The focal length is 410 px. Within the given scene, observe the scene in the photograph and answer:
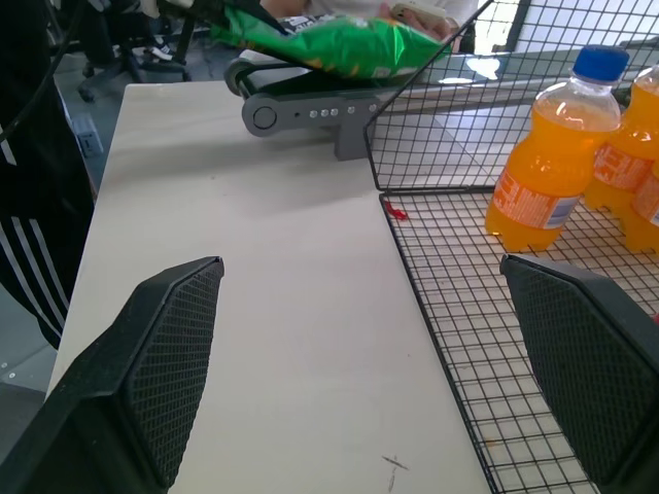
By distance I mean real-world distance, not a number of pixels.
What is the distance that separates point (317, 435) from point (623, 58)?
289mm

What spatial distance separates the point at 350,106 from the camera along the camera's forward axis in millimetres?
396

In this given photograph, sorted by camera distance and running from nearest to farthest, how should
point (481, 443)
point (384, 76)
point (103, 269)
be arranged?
point (481, 443) < point (103, 269) < point (384, 76)

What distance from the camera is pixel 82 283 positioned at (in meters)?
0.290

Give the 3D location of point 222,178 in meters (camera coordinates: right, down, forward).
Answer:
(-0.102, -0.068, 0.397)

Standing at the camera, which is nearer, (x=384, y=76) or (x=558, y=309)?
(x=558, y=309)

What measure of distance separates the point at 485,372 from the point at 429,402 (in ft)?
0.148

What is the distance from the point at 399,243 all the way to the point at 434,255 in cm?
3.0

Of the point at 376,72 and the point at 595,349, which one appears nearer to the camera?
the point at 595,349

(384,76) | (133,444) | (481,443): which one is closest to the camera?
(133,444)

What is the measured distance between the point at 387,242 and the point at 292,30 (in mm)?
204

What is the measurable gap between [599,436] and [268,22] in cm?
37.2

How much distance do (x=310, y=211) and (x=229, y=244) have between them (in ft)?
0.266

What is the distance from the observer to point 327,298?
0.292 meters

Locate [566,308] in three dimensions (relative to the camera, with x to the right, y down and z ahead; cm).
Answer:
(4.4, 1.1, 7.5)

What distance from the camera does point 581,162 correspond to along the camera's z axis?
0.908ft

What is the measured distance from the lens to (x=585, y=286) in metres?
0.072

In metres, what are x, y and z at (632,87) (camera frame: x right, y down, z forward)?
(0.259, -0.136, 0.340)

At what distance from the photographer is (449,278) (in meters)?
0.315

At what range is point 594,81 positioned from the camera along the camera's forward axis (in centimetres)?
25.3

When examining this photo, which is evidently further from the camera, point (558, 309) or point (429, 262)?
point (429, 262)

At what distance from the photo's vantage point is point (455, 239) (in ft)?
1.153

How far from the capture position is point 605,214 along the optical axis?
0.389 m
